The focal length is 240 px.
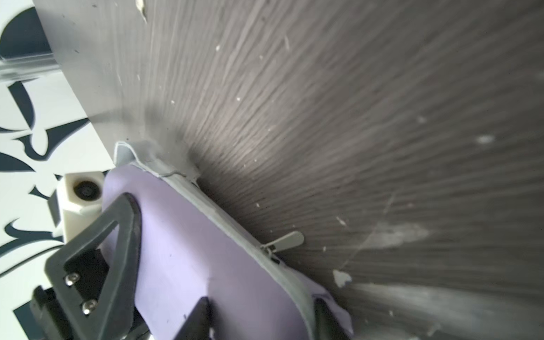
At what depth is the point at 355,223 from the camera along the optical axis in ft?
0.24

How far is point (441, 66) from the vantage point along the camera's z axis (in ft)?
0.14

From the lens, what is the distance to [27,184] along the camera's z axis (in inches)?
20.81

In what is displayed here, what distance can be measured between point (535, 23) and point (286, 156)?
0.204 feet

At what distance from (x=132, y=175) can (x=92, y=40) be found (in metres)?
0.17

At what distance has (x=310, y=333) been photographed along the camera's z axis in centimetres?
8.0

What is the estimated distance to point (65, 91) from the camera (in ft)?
2.00

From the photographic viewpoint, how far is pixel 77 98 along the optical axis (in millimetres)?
602

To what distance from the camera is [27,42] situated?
52.8cm

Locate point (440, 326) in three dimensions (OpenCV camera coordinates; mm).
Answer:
(48, 41, 67)

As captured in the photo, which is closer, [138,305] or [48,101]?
[138,305]

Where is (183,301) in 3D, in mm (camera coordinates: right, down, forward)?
(-39, 54, 103)

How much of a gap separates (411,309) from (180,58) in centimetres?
13.2

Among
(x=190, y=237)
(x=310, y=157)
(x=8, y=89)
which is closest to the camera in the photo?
(x=310, y=157)

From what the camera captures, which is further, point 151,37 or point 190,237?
point 151,37

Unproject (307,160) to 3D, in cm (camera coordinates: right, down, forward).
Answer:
(1.2, -0.3, 7.9)

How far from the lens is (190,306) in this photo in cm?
9.9

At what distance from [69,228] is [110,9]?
0.15m

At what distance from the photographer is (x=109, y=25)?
171mm

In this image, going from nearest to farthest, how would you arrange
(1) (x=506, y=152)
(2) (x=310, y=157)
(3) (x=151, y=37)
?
(1) (x=506, y=152) → (2) (x=310, y=157) → (3) (x=151, y=37)

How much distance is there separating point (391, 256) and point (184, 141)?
0.444ft

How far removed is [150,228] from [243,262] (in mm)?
60

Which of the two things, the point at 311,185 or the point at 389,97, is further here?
the point at 311,185
